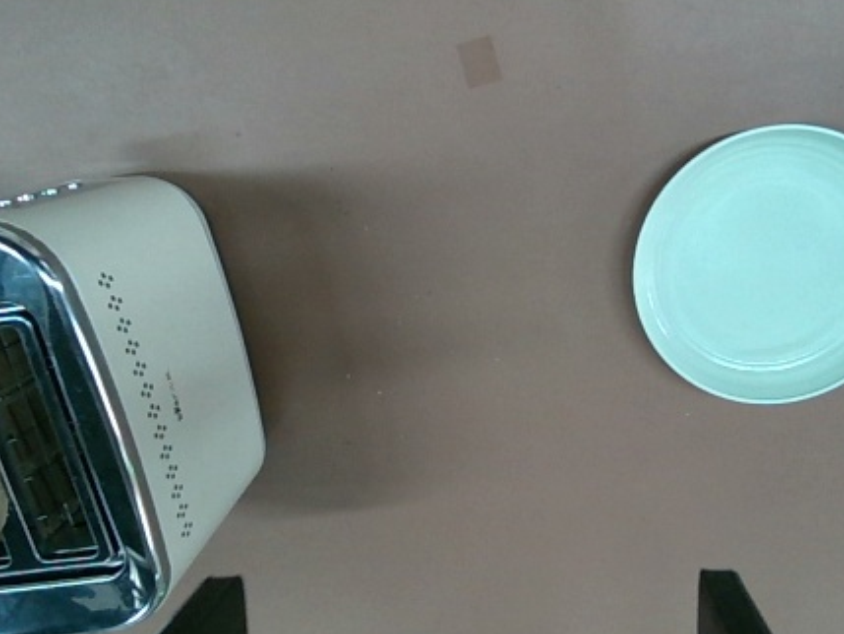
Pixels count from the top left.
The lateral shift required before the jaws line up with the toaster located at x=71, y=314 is twenty-two centimetres to the left.
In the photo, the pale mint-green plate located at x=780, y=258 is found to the right of the gripper.
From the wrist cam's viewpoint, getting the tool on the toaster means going up.
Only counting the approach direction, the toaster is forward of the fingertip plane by twenty-two centimetres.
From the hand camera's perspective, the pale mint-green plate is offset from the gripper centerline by six centimetres up.
